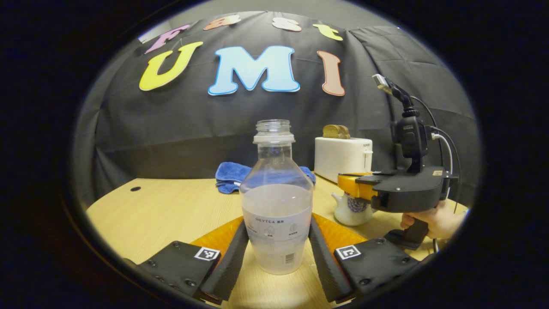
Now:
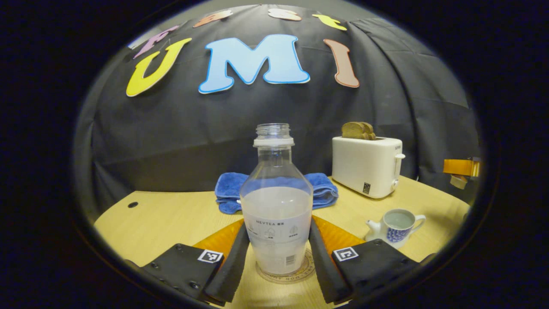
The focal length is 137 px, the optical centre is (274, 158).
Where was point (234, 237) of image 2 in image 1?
on the gripper
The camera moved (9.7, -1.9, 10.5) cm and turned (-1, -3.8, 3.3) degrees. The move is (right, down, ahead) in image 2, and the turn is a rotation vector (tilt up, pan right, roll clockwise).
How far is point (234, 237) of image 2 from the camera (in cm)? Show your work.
Same point in image 1: it moves with the camera, so can't triangulate
Depth ~ 9.7 cm
